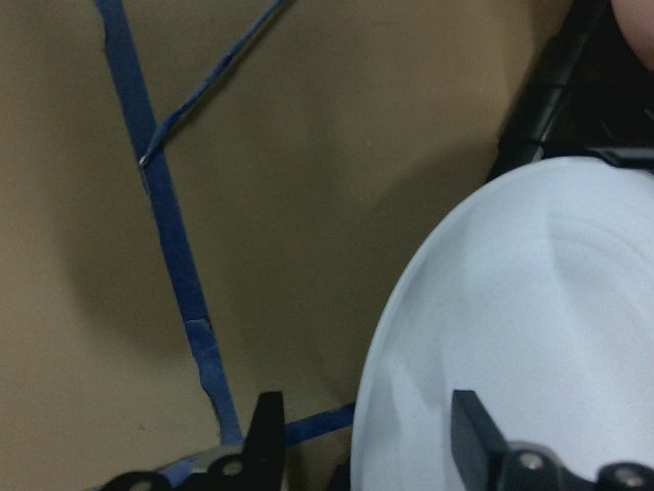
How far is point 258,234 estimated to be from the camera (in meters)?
0.180

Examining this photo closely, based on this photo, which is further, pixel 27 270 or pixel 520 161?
pixel 520 161

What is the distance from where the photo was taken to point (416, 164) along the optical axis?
0.193 metres

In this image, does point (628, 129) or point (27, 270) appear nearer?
point (27, 270)

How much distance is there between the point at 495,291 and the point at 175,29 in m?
0.155

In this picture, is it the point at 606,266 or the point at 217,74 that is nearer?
the point at 217,74

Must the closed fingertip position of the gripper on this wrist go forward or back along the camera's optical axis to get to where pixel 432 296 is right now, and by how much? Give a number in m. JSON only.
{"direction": "forward", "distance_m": 0.022}

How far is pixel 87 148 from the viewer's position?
0.161m

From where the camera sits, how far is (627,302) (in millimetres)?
205

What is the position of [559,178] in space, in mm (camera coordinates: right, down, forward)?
(87, -26, 180)

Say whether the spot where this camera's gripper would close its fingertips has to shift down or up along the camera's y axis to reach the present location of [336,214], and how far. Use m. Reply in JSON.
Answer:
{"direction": "up", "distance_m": 0.071}

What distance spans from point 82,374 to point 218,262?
2.45 inches

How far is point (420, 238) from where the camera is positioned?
0.648 ft

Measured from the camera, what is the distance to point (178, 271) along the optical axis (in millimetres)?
174

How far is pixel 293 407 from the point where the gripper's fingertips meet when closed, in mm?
44

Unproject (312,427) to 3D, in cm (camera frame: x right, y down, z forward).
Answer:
(-0.7, 7.5, 19.8)

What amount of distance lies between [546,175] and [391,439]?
11.3 centimetres

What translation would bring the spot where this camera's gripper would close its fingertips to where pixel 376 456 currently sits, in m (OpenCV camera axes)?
(0.004, 0.015, 0.003)

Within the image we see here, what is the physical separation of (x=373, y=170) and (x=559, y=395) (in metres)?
0.120

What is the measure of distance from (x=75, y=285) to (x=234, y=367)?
2.55 inches

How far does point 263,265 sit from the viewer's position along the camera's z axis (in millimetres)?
182

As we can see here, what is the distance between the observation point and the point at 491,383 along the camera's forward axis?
0.190 metres

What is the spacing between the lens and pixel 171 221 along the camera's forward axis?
171 millimetres

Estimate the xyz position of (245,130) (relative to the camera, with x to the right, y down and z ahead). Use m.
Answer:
(-0.031, -0.043, 0.174)
